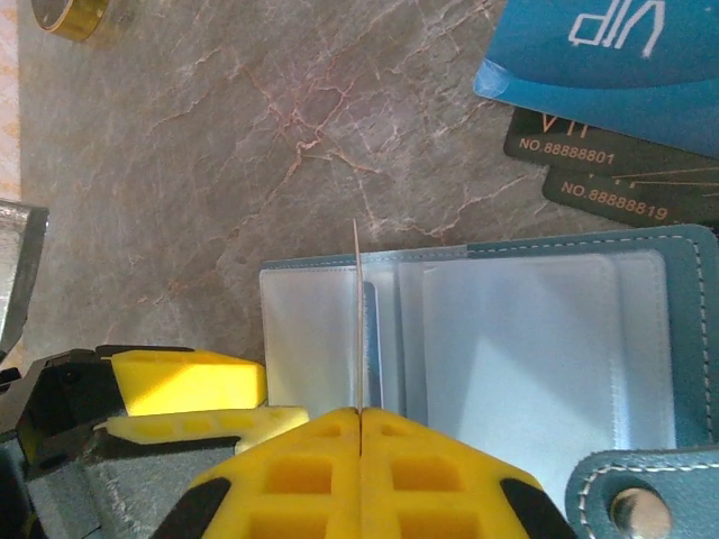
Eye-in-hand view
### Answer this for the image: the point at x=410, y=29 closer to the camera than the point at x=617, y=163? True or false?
false

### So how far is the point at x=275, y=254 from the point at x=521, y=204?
11.0 centimetres

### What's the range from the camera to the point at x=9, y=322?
12.7 centimetres

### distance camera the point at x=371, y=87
16.0 centimetres

